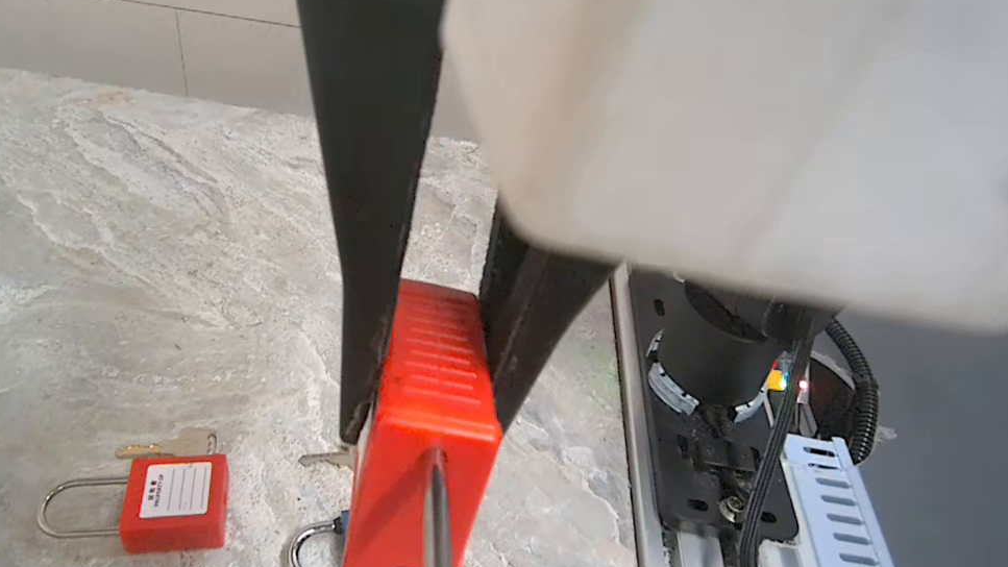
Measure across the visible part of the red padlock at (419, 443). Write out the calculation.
Real size ~ 2.1 cm
Edge pixels: (366, 430), (494, 462)
Size in the image = sqrt((494 - 366)**2 + (462 - 430)**2) = 132 px
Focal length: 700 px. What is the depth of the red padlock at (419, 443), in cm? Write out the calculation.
Depth = focal length * real size / size in the image = 700 * 2.1 / 132 = 11.1 cm
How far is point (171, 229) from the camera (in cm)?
50.9
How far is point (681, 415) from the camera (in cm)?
41.1
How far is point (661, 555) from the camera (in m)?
0.358
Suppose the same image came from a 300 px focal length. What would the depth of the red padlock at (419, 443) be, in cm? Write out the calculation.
Depth = focal length * real size / size in the image = 300 * 2.1 / 132 = 4.8 cm
